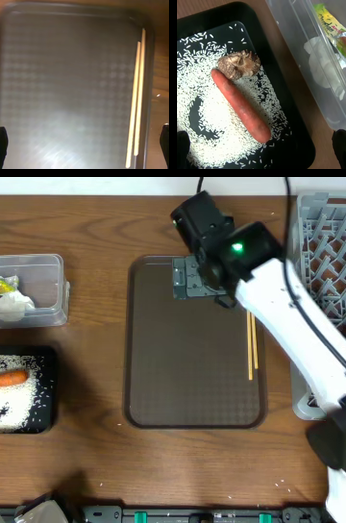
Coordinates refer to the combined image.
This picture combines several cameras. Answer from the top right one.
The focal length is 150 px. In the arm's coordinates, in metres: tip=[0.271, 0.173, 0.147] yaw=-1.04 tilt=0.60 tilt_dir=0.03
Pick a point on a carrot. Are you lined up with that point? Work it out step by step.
Carrot: at (241, 106)
Spot straight below the gripper: (230, 111)
Offset right in the picture ≈ 0.012 m
Offset up in the picture ≈ 0.009 m
Picture right, in the arm's axes = (cos(yaw), sin(yaw)) = (cos(-1.04), sin(-1.04)) = (0.506, -0.862)
Picture up, in the arm's axes = (-sin(yaw), cos(yaw)) = (0.862, 0.506)
Move = offset right × picture right + offset up × picture up = 0.012 × (0.506, -0.862) + 0.009 × (0.862, 0.506) = (0.014, -0.006) m
Goal = tip + move = (0.271, 0.173) + (0.014, -0.006) = (0.285, 0.167) m
Distance to move = √(0.014² + (-0.006)²) = 0.015 m
Lined up (within 0.02 m)? 0.015 < 0.02, so yes
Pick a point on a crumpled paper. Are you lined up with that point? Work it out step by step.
Crumpled paper: at (321, 65)
Spot straight below the gripper: (230, 111)
Offset right in the picture ≈ 0.114 m
Offset up in the picture ≈ 0.069 m
Picture right, in the arm's axes = (cos(yaw), sin(yaw)) = (cos(-1.04), sin(-1.04)) = (0.506, -0.862)
Picture up, in the arm's axes = (-sin(yaw), cos(yaw)) = (0.862, 0.506)
Move = offset right × picture right + offset up × picture up = 0.114 × (0.506, -0.862) + 0.069 × (0.862, 0.506) = (0.117, -0.063) m
Goal = tip + move = (0.271, 0.173) + (0.117, -0.063) = (0.388, 0.110) m
Distance to move = √(0.117² + (-0.063)²) = 0.133 m
Lined up (within 0.02 m)? 0.133 ≥ 0.02, so no
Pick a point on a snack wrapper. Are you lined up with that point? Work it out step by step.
Snack wrapper: at (344, 40)
Spot straight below the gripper: (230, 111)
Offset right in the picture ≈ 0.169 m
Offset up in the picture ≈ 0.116 m
Picture right, in the arm's axes = (cos(yaw), sin(yaw)) = (cos(-1.04), sin(-1.04)) = (0.506, -0.862)
Picture up, in the arm's axes = (-sin(yaw), cos(yaw)) = (0.862, 0.506)
Move = offset right × picture right + offset up × picture up = 0.169 × (0.506, -0.862) + 0.116 × (0.862, 0.506) = (0.186, -0.087) m
Goal = tip + move = (0.271, 0.173) + (0.186, -0.087) = (0.457, 0.086) m
Distance to move = √(0.186² + (-0.087)²) = 0.205 m
Lined up (within 0.02 m)? 0.205 ≥ 0.02, so no
